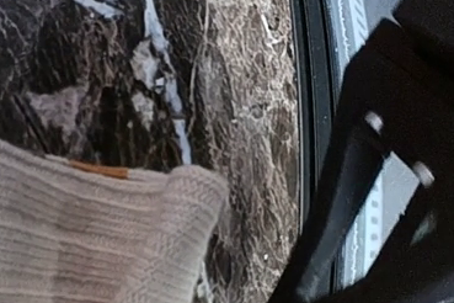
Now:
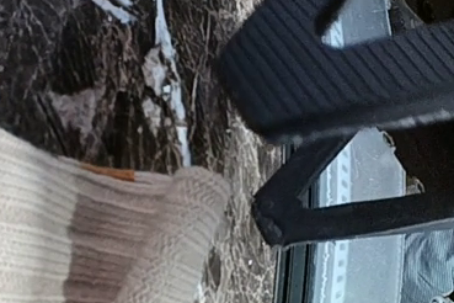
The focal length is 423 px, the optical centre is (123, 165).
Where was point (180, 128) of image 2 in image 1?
[177, 121]
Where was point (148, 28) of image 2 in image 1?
[136, 22]
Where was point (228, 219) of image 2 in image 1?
[237, 213]
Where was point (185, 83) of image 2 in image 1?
[181, 74]
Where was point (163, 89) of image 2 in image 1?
[155, 82]
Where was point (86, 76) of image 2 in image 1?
[67, 74]
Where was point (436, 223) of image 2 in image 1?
moved
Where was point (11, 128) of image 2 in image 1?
out of view
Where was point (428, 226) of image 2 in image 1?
moved
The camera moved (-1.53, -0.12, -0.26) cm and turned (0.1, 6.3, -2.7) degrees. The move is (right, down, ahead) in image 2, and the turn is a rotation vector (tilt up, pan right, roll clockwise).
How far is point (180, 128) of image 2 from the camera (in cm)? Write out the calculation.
In image 1: (177, 121)
Lens distortion: small
Without the rotation = (177, 121) rotated by (-0.1, -6.3, 2.7) degrees = (132, 124)
Shift in x = 132 − 180 = -48 px
Pixels from centre = 132 − 123 = 9 px
Depth = (focal length × move right − pixels from centre × move ahead) ÷ shift = (423 × (-1.53) − 9 × (-0.26)) ÷ (-48) = (-647.19 − (-2.34)) ÷ (-48) = -644.85 ÷ (-48) = 13.4 cm
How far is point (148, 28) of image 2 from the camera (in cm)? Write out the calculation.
In image 1: (136, 22)
Lens distortion: too large to triangulate
Estimated depth ≈ 12.6 cm
